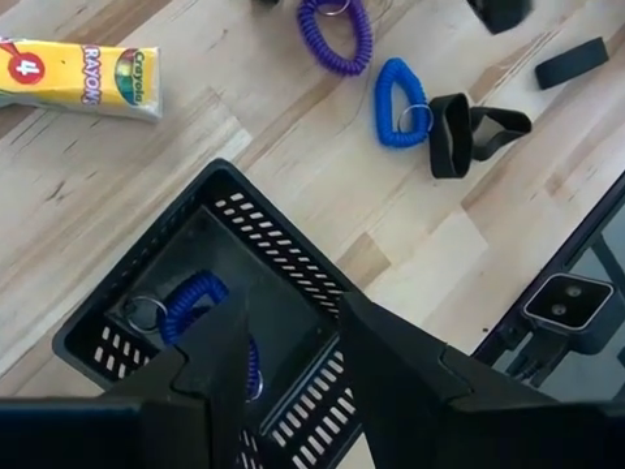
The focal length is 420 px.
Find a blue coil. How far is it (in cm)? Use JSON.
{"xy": [396, 73], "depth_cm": 27.5}
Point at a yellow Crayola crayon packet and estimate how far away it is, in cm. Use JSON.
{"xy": [77, 77], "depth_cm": 20.2}
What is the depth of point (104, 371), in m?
0.19
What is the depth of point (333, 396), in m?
0.25
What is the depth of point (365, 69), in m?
0.28
